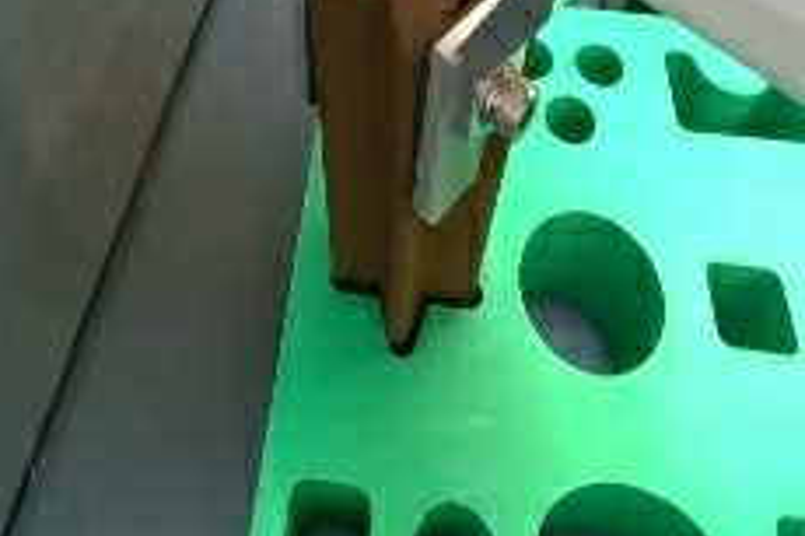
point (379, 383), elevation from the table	4.9 cm
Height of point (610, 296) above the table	2.2 cm
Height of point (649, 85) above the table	4.9 cm
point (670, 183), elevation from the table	4.8 cm
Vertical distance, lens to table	22.4 cm
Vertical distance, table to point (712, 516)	4.8 cm
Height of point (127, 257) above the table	0.0 cm
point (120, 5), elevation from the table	3.5 cm
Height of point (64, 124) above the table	3.5 cm
